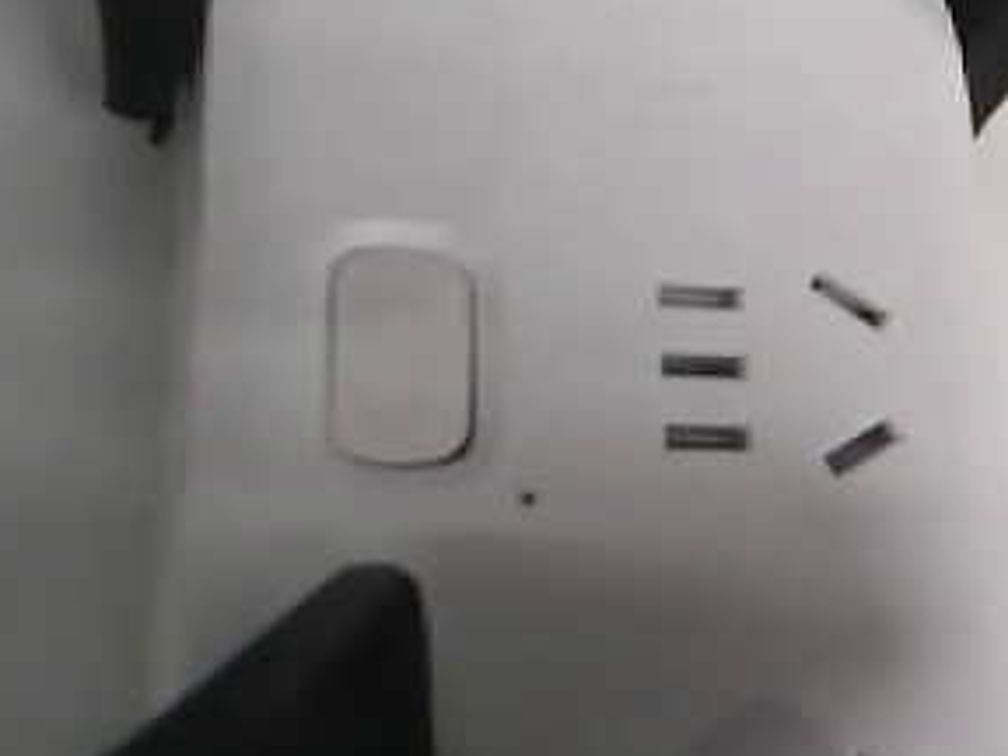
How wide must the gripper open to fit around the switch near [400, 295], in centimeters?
1.1 cm

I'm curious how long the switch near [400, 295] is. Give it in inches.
0.7 in

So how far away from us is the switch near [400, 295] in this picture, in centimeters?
14.4 cm

